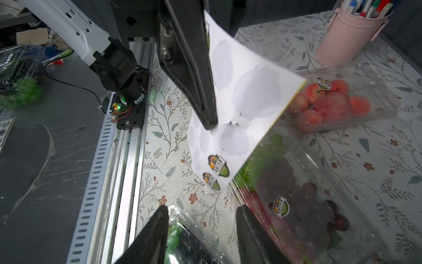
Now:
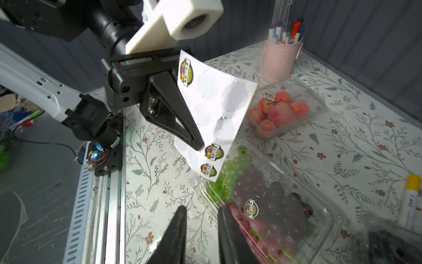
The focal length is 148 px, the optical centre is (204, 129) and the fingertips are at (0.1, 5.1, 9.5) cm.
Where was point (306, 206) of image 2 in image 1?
[341, 219]
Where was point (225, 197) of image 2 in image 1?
[247, 183]
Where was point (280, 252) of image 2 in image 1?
[299, 256]
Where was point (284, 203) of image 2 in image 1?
[314, 208]
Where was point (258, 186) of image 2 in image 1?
[287, 182]
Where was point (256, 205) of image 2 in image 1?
[287, 204]
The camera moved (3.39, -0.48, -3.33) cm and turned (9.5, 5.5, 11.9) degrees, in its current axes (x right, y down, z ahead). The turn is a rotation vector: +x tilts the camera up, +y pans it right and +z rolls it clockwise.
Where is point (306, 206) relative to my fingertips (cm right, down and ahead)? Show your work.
In image 1: (341, 219)
Lens distortion: small
With the camera's turn undone = (341, 219) rotated by (-9.5, -5.5, -11.9) degrees = (346, 215)
Parallax in x = 346 - 306 = 40 px
Pixels from centre = 346 - 204 = 142 px
Depth = (focal length * move right - pixels from centre * move ahead) / parallax = (148 * 3.39 - 142 * (-3.33)) / 40 = (501.72 - (-472.86)) / 40 = 974.58 / 40 = 24.4 cm
Right of the camera: about 16.9 cm
Down from the camera: about 11.8 cm
Offset = (right, down, depth) - fingertips = (16.9, 11.8, 24.4) - (0.1, 5.1, 9.5) = (16.8, 6.7, 14.9) cm
Between the fingers? no
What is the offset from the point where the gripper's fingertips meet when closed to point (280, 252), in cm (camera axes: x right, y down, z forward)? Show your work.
In image 1: (299, 256)
Lens distortion: small
With the camera's turn undone = (299, 256) rotated by (-9.5, -5.5, -11.9) degrees = (321, 270)
Parallax in x = 321 - 280 = 41 px
Pixels from centre = 321 - 204 = 117 px
Depth = (focal length * move right - pixels from centre * move ahead) / parallax = (148 * 3.39 - 117 * (-3.33)) / 41 = (501.72 - (-389.61)) / 41 = 891.33 / 41 = 21.7 cm
Right of the camera: about 11.2 cm
Down from the camera: about 16.8 cm
Offset = (right, down, depth) - fingertips = (11.2, 16.8, 21.7) - (0.1, 5.1, 9.5) = (11.1, 11.7, 12.2) cm
Between the fingers? no
